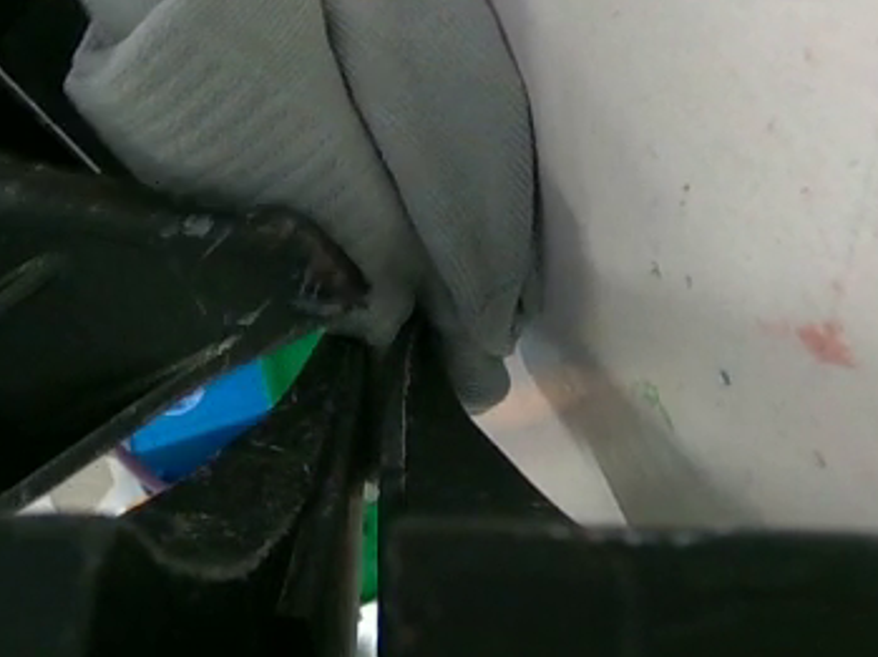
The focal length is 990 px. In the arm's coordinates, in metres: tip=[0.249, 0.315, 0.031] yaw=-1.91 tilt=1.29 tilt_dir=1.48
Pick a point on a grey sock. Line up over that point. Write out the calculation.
Grey sock: pixel (315, 66)
Going straight down, the gripper lands at: (382, 341)
Offset right in the picture ≈ -0.019 m
Offset up in the picture ≈ 0.045 m
Picture right, in the arm's axes = (cos(yaw), sin(yaw)) = (cos(-1.91), sin(-1.91)) = (-0.333, -0.943)
Picture up, in the arm's axes = (-sin(yaw), cos(yaw)) = (0.943, -0.333)
Move = offset right × picture right + offset up × picture up = -0.019 × (-0.333, -0.943) + 0.045 × (0.943, -0.333) = (0.049, 0.003) m
Target = tip + move = (0.249, 0.315) + (0.049, 0.003) = (0.298, 0.318) m
Distance to move = √(0.049² + 0.003²) = 0.049 m
Lined up to begin with (within 0.02 m)? 0.049 ≥ 0.02, so no
